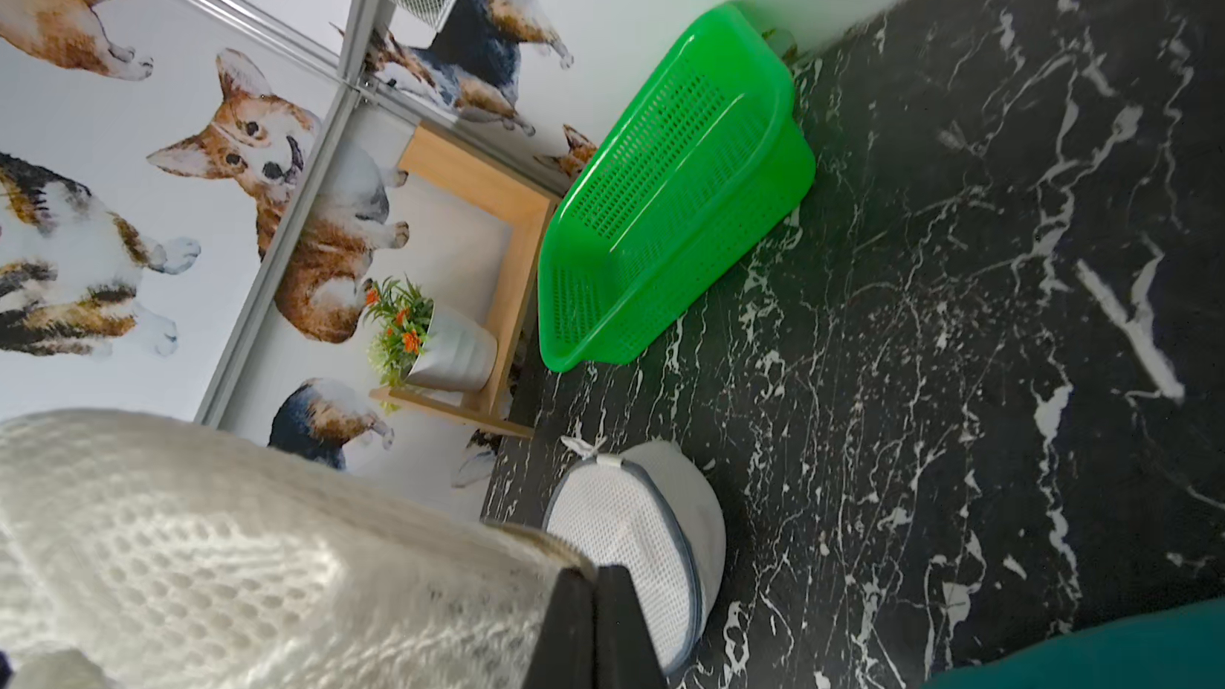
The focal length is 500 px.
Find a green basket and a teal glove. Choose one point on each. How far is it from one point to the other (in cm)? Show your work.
Green basket: at (699, 172), depth ≈ 62.4 cm
Teal glove: at (1174, 661), depth ≈ 20.3 cm
Offset across the image ≈ 31.1 cm
Depth offset = 62.4 − 20.3 = 42.1 cm
Total distance = √(offset across the image² + depth offset²) = √(31.1² + 42.1²) = 52.3 cm
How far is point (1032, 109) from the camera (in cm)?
33.5
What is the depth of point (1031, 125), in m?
0.332
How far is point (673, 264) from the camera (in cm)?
48.5
